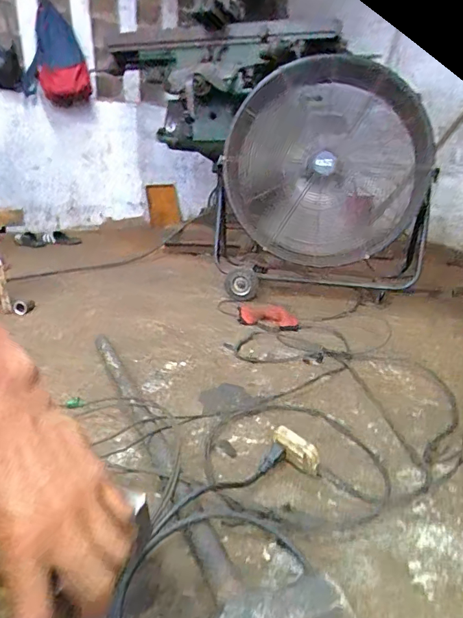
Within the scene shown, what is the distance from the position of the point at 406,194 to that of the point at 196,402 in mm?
1085

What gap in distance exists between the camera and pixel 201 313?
1439 millimetres

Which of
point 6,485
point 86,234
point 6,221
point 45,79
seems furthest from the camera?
point 86,234

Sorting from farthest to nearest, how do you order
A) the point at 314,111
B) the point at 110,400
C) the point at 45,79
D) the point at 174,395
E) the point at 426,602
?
the point at 45,79 → the point at 314,111 → the point at 174,395 → the point at 110,400 → the point at 426,602

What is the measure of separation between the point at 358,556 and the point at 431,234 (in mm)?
2297

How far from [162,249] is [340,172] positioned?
1.108m

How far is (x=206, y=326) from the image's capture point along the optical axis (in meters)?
1.333

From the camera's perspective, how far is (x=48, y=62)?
2.033m

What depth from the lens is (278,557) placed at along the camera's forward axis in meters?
0.536

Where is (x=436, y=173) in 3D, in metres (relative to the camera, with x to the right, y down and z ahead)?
(0.639, -0.424, 1.350)

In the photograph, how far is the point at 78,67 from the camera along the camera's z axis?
2.041 metres

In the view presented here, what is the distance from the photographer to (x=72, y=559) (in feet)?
0.847

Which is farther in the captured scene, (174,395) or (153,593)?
(174,395)

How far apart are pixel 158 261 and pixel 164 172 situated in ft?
2.931

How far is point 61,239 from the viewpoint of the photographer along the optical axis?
8.076 feet

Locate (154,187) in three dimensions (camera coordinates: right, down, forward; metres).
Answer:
(-0.483, -0.759, 2.715)

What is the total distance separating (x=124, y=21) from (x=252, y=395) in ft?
6.652

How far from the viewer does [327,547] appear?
0.551 m

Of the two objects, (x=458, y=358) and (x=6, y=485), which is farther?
(x=458, y=358)

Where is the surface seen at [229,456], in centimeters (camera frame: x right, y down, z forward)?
(-0.3, 24.3, 71.3)

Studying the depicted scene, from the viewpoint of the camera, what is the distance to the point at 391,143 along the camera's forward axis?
149.9 centimetres

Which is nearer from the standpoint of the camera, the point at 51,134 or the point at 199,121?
the point at 199,121

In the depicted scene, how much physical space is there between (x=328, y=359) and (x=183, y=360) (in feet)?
1.154
